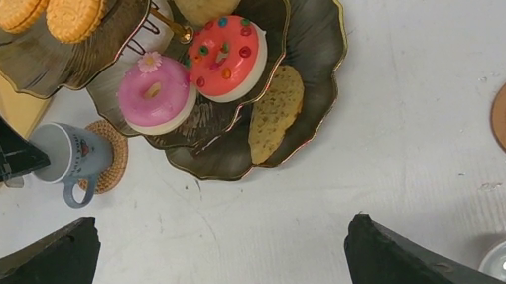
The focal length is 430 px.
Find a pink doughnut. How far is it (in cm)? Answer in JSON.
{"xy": [228, 51], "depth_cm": 32.6}
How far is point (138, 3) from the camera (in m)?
0.234
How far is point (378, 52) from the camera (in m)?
0.418
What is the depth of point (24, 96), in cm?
66.0
